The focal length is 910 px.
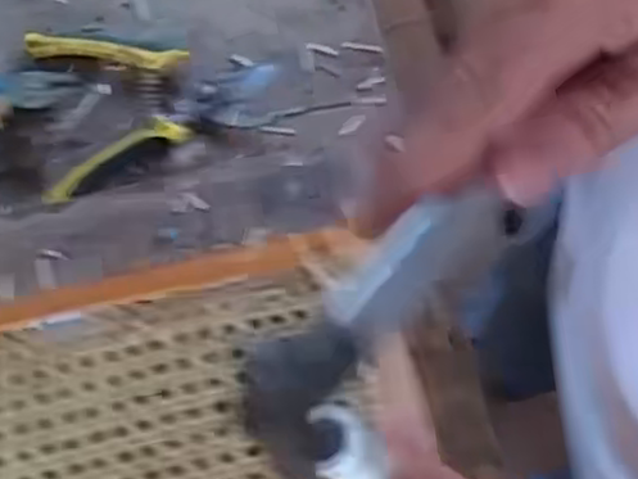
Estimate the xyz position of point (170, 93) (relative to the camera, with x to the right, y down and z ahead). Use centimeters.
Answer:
(-11.0, -10.8, 66.7)

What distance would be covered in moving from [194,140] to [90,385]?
0.710ft

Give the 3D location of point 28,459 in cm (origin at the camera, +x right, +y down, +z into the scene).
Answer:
(-15.6, 11.8, 48.8)

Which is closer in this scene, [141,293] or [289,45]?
[141,293]

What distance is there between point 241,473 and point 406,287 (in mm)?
266

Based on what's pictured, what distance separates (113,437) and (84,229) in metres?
0.14

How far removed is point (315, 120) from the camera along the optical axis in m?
0.67

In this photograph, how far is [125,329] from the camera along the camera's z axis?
51.8 centimetres

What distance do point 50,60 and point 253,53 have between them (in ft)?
0.49

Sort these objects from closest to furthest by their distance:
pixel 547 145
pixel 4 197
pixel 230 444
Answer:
pixel 547 145
pixel 230 444
pixel 4 197

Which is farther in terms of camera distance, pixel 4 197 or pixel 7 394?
pixel 4 197

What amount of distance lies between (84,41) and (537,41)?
49.6 cm

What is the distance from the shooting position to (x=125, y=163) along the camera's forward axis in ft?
2.10

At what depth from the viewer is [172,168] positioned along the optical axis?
0.65 meters

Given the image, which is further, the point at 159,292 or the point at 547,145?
the point at 159,292

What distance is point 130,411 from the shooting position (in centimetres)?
49.8

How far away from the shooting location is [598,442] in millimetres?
491

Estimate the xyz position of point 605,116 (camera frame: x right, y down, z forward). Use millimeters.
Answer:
(79, -34, 255)

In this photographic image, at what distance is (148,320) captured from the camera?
20.45 inches

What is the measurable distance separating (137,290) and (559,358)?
0.26m

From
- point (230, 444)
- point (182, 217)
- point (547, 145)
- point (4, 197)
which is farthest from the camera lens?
point (4, 197)

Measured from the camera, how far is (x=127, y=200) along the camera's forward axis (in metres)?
0.59

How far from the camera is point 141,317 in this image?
520mm
